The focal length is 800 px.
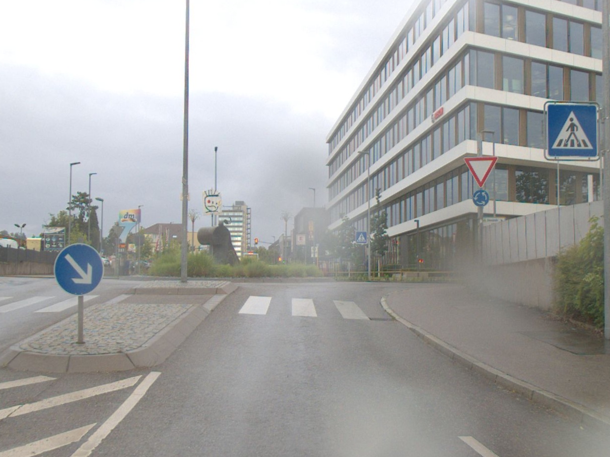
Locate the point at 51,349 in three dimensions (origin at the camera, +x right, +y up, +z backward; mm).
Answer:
(-2931, -1339, -9298)

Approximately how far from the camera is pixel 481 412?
24.2ft

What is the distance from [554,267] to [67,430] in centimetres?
1057

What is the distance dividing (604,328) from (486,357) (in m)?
2.81

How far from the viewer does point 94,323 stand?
11.5 meters

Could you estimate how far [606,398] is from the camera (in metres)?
7.57

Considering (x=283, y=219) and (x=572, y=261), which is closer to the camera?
(x=572, y=261)

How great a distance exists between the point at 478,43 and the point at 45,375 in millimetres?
7417

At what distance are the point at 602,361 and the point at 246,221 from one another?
457cm

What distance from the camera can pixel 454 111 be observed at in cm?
1199

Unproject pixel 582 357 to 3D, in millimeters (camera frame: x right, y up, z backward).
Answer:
(3448, -1529, -9891)

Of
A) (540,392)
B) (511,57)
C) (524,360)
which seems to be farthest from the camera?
(511,57)

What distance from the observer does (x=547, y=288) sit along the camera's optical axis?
50.2 ft

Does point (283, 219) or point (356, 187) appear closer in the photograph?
point (283, 219)

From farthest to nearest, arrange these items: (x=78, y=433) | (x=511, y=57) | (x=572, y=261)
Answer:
(x=572, y=261), (x=511, y=57), (x=78, y=433)

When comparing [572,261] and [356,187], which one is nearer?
[572,261]

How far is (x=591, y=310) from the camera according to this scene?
12.0 meters

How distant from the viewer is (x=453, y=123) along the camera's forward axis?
12.0m

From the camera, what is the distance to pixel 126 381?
9370mm

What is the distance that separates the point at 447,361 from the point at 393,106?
3.82 meters

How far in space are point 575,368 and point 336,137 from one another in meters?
43.9

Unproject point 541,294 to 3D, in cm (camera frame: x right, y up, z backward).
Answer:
(462, -122, -1558)

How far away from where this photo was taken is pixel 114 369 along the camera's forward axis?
30.6 feet
